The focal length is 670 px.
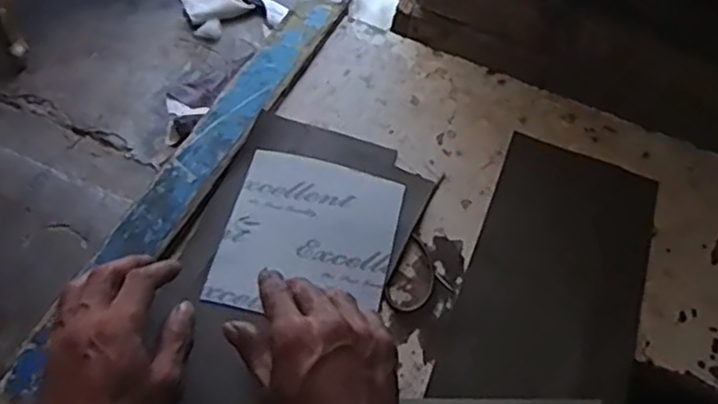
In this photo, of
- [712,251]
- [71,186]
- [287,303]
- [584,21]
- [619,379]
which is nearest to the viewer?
[287,303]

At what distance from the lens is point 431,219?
0.598 metres

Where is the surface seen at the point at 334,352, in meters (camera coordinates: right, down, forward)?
(-0.016, 0.095, 0.424)

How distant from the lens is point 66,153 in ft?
5.157

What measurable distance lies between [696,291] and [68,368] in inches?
19.51

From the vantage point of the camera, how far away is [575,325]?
553 millimetres

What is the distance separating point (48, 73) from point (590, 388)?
1.561 m

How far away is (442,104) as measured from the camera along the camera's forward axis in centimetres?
67.5

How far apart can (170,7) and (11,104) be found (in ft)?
1.612

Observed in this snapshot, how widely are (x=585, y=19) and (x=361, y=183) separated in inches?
13.12

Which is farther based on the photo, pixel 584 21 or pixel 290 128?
pixel 584 21

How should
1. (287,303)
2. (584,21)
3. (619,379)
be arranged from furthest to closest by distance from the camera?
(584,21), (619,379), (287,303)

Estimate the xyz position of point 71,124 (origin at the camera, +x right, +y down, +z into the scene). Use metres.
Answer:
(-0.692, -0.187, 1.611)

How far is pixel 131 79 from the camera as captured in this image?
1690mm

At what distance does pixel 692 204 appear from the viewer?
62.3 cm

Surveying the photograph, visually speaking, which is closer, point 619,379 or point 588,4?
point 619,379

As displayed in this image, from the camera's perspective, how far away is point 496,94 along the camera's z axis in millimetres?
685

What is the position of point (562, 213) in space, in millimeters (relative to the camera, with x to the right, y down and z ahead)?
(185, 10, 614)

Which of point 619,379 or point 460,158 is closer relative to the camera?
point 619,379

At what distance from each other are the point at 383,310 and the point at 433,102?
23.3cm

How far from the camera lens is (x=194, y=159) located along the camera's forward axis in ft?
1.992

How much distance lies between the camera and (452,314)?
21.76 inches

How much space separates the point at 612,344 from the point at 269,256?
0.289 meters
